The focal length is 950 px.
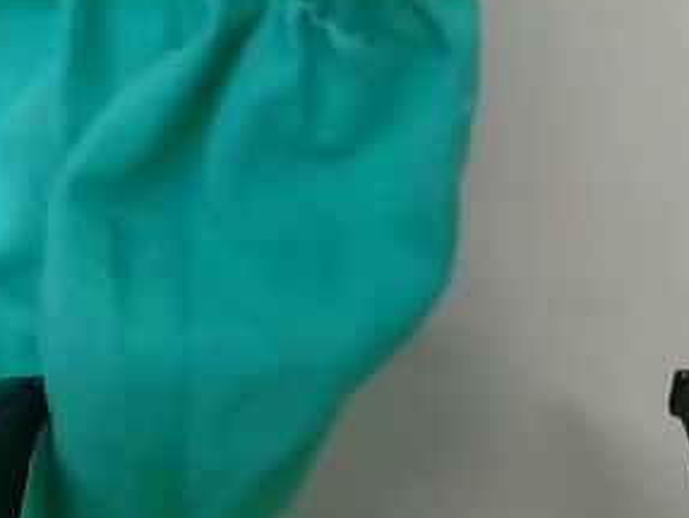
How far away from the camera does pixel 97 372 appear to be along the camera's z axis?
3.57 inches

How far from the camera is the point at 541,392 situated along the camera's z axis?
138 millimetres

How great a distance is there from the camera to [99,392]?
0.09m

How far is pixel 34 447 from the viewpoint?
0.09 m

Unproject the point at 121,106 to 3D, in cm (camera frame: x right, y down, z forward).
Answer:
(-2.4, -1.7, 10.3)

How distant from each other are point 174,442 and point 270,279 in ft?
0.06

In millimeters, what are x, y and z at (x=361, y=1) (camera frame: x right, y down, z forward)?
(2, -25, 96)

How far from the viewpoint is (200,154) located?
0.322 feet

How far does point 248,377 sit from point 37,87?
1.91 inches

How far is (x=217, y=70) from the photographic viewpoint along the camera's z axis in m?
0.10

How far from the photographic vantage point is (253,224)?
96 mm

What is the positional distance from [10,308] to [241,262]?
30 millimetres

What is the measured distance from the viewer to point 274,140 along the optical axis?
0.10 meters

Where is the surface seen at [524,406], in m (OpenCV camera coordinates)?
(0.026, 0.021, 0.137)

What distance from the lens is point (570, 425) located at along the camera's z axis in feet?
0.45

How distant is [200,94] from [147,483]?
0.04 m

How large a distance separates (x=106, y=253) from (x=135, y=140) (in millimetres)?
13
